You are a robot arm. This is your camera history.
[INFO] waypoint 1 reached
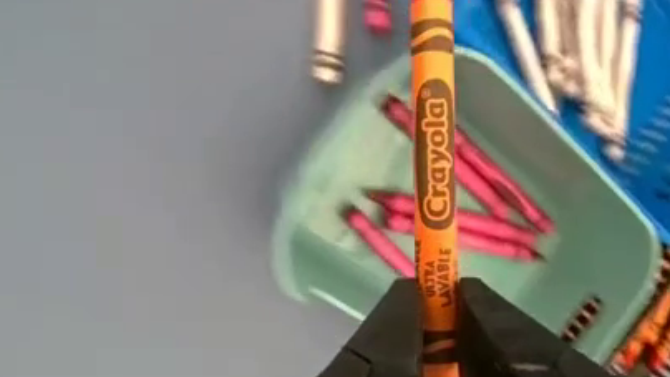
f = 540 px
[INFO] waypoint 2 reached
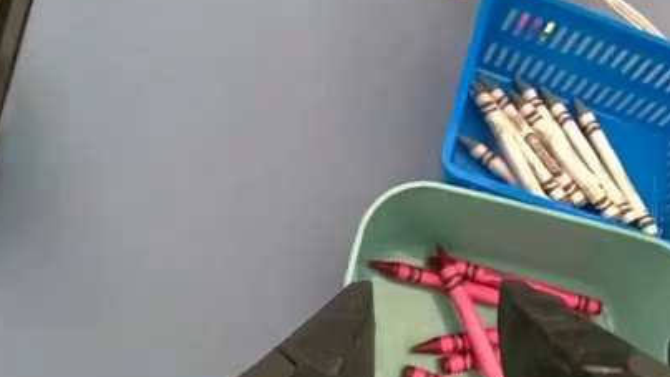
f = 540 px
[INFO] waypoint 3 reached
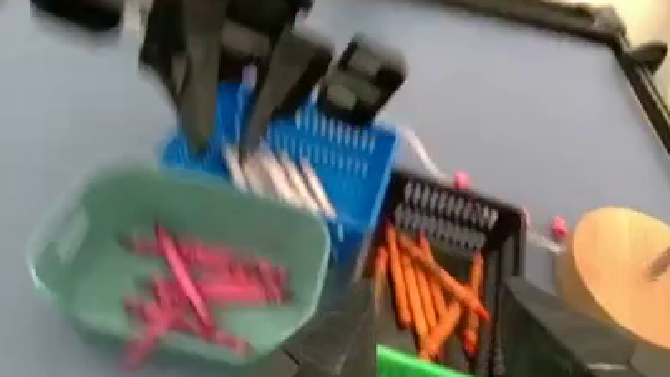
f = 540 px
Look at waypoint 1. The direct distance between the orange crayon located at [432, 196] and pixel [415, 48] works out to 3.0 centimetres.
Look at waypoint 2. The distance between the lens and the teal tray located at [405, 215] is 23.4 centimetres.
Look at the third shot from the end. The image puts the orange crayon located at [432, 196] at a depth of 10.3 centimetres.
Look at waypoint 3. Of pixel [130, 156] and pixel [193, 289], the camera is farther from pixel [130, 156].
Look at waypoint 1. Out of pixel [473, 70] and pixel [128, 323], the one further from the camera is pixel [128, 323].
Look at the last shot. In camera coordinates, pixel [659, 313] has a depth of 39.1 centimetres.
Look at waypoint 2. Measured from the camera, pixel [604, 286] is 25.8 centimetres away.
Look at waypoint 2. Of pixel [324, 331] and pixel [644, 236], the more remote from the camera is pixel [644, 236].
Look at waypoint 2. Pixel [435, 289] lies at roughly 25.9 centimetres from the camera.
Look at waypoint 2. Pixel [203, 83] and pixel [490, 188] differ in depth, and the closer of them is pixel [490, 188].
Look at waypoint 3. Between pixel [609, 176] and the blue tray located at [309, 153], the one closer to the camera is the blue tray located at [309, 153].
